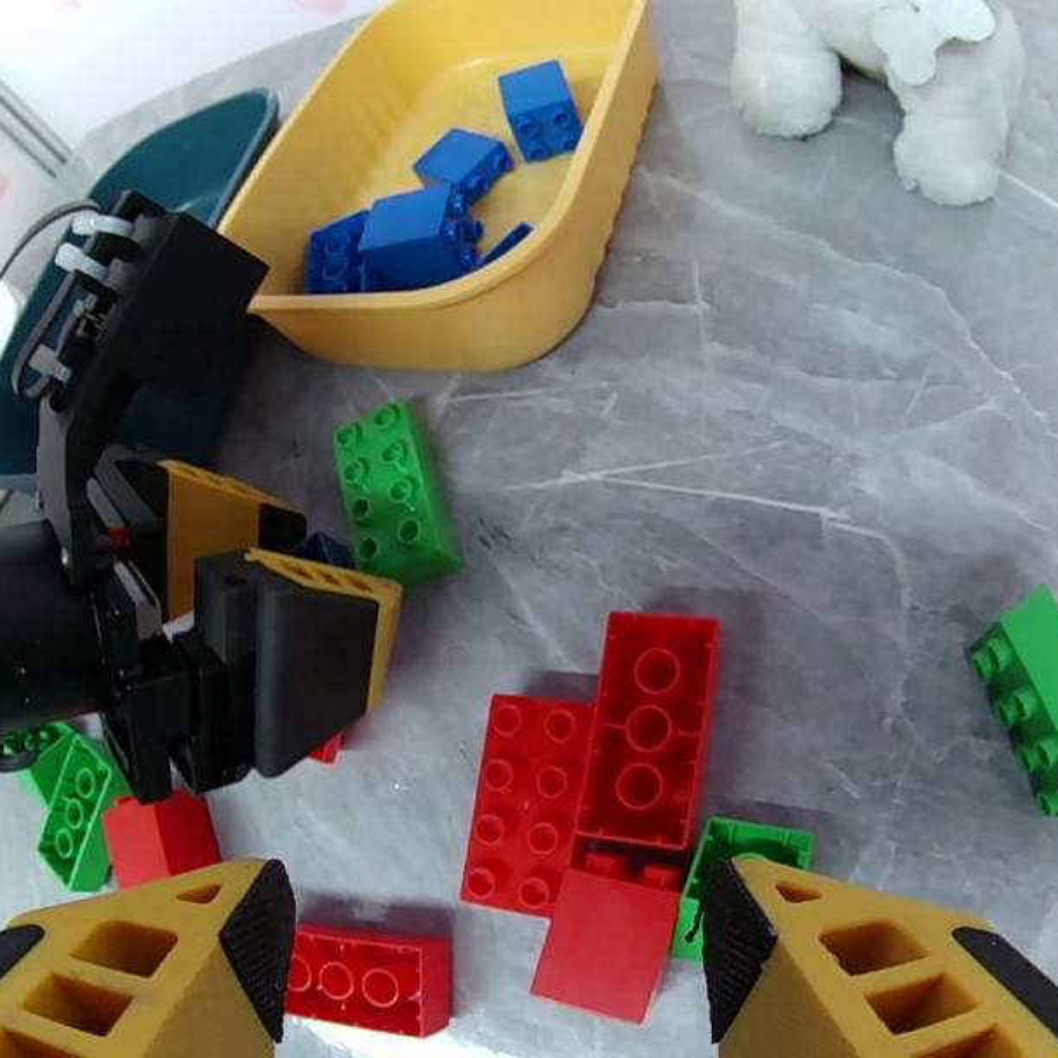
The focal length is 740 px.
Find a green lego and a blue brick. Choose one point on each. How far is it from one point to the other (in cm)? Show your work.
Green lego: pixel (392, 486), depth ≈ 25.0 cm
Blue brick: pixel (542, 112), depth ≈ 28.5 cm
Offset across the image ≈ 17.9 cm
Depth offset = 28.5 - 25.0 = 3.5 cm
Straight-line distance = √(offset across the image² + depth offset²) = √(17.9² + 3.5²) = 18.2 cm
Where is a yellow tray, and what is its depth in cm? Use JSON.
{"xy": [420, 68], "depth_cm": 35.4}
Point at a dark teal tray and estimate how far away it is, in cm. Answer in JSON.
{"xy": [194, 162], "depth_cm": 38.5}
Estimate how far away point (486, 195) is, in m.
0.314
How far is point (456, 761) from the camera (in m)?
0.231
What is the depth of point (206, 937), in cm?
6.5
